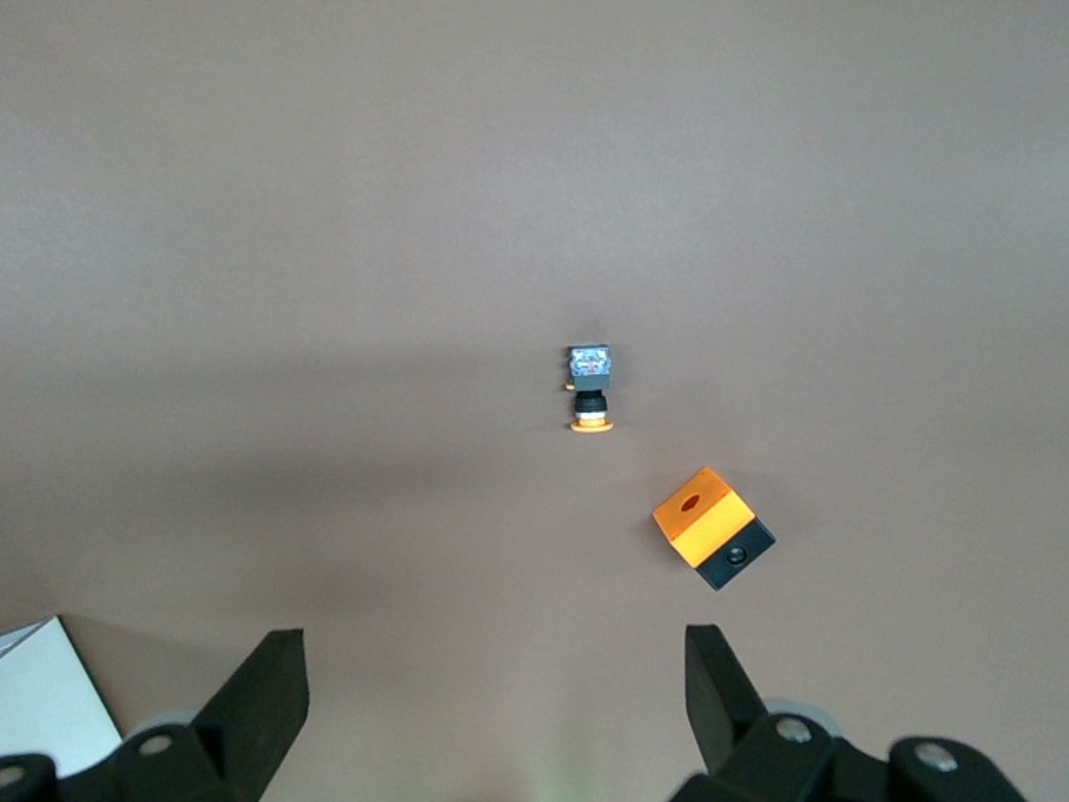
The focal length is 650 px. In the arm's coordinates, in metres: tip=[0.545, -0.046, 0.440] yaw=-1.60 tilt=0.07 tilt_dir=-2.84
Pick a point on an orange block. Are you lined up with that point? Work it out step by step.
Orange block: at (704, 513)
Going straight down, the gripper lands at: (511, 382)
Offset right in the picture: about 0.166 m
Offset up in the picture: about -0.109 m
Picture right, in the arm's axes = (cos(yaw), sin(yaw)) = (cos(-1.60), sin(-1.60)) = (-0.029, -1.000)
Picture up, in the arm's axes = (-sin(yaw), cos(yaw)) = (1.000, -0.029)
Move = offset right * picture right + offset up * picture up = 0.166 * (-0.029, -1.000) + (-0.109) * (1.000, -0.029) = (-0.114, -0.163) m
Goal = tip + move = (0.545, -0.046) + (-0.114, -0.163) = (0.431, -0.209) m
Distance to move = sqrt((-0.114)^2 + (-0.163)^2) = 0.199 m
Lined up (within 0.02 m)? 0.199 >= 0.02, so no
